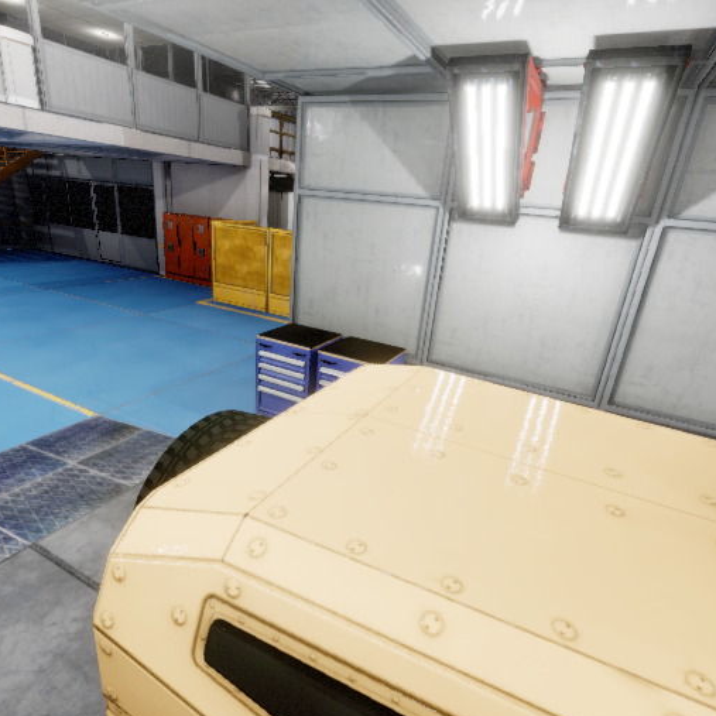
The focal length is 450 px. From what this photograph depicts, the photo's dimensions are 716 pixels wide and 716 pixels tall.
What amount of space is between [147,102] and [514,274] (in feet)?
32.4

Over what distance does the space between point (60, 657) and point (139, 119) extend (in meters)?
11.0

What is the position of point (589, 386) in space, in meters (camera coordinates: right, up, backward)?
(2.48, -0.31, -4.92)

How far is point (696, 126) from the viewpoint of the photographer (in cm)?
404

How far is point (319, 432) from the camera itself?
1.65m

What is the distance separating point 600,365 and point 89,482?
5.46 meters

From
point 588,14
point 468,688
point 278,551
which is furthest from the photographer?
point 588,14

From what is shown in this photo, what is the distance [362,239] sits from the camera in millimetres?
5659

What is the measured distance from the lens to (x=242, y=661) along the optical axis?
991mm

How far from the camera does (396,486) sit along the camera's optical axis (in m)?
1.33

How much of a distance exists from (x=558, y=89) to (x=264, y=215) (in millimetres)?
11357

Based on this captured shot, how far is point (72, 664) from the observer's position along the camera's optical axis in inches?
108

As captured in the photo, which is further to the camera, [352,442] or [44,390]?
[44,390]

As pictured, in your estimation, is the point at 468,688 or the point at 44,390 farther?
the point at 44,390

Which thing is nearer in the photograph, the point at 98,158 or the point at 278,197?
the point at 98,158

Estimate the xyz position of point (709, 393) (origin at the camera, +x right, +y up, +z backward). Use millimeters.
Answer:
(3394, -351, -4458)

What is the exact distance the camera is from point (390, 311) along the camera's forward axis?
5728mm

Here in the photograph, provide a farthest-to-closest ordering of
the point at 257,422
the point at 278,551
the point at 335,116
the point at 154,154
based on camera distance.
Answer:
the point at 154,154
the point at 335,116
the point at 257,422
the point at 278,551

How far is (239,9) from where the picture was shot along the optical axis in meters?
3.20

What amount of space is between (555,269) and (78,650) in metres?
5.18

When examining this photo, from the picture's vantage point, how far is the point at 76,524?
3.89m

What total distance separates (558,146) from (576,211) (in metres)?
0.68

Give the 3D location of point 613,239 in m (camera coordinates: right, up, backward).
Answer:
(2.47, 1.14, -4.50)
